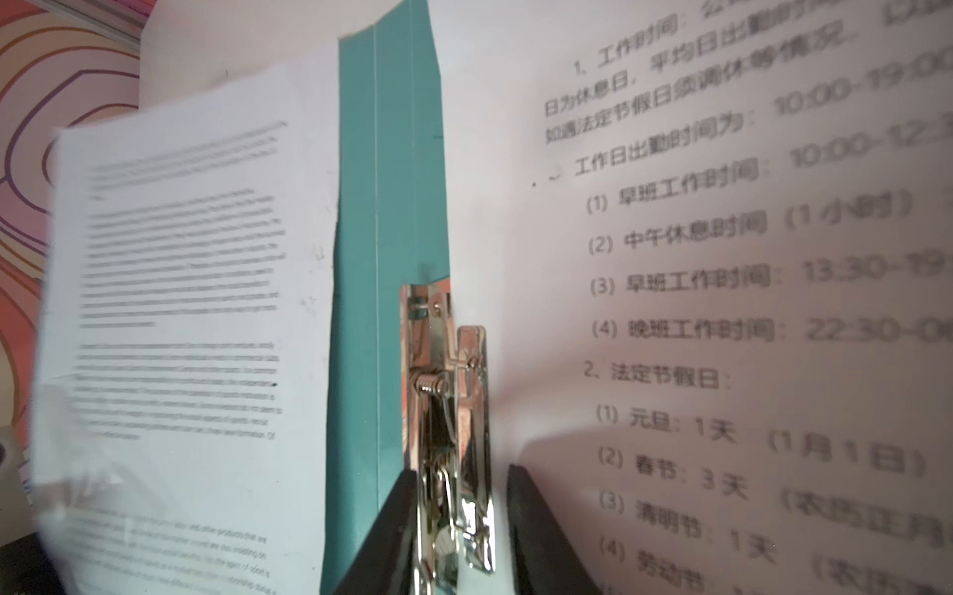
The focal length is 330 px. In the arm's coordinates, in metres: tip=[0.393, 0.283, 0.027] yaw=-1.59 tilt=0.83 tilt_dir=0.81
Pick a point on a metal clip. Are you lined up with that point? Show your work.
Metal clip: at (442, 364)
Where the gripper would land if lowered straight down: (473, 475)
Error right in the picture ≈ -0.014 m
Error up in the picture ≈ 0.031 m
Picture right, in the arm's axes = (cos(yaw), sin(yaw)) = (cos(-1.59), sin(-1.59)) = (-0.019, -1.000)
Picture up, in the arm's axes = (-sin(yaw), cos(yaw)) = (1.000, -0.019)
Move = error right × picture right + error up × picture up = -0.014 × (-0.019, -1.000) + 0.031 × (1.000, -0.019) = (0.031, 0.013) m
Target = tip + move = (0.393, 0.283) + (0.031, 0.013) = (0.424, 0.296) m
Length of the move = √(0.031² + 0.013²) = 0.034 m
Lined up (within 0.02 m)? 0.034 ≥ 0.02, so no
